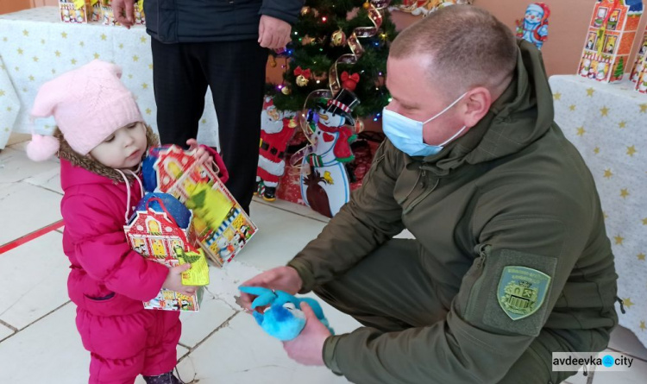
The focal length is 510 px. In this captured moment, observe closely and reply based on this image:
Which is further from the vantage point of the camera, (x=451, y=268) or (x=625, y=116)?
(x=625, y=116)

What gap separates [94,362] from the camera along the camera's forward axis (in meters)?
1.27

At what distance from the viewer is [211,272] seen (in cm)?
205

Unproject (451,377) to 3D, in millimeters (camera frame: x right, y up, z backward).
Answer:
(235, -340, -938)

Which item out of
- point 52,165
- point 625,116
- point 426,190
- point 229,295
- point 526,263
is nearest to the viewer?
point 526,263

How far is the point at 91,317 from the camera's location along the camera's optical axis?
1.25 m

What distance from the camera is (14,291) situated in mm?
1896

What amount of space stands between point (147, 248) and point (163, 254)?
36 mm

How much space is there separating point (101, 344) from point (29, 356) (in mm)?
556

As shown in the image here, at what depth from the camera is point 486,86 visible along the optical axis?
3.26ft

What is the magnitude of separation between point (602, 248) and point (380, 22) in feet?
4.97

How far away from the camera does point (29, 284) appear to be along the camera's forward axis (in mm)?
1936

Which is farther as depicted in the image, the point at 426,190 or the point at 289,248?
the point at 289,248

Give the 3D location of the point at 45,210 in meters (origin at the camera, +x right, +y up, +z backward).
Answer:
(-1.33, -0.09, -2.45)

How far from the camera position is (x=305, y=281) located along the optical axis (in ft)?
4.16

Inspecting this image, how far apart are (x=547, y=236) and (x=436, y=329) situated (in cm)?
27

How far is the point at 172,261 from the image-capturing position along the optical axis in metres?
1.17

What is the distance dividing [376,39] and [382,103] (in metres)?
0.29

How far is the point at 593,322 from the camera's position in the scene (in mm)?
1081

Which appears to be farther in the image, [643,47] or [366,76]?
[366,76]

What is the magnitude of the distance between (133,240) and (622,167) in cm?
145

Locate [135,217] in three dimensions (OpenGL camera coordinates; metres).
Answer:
(-0.41, -0.06, -1.11)

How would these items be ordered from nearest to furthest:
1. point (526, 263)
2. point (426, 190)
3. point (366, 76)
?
1. point (526, 263)
2. point (426, 190)
3. point (366, 76)
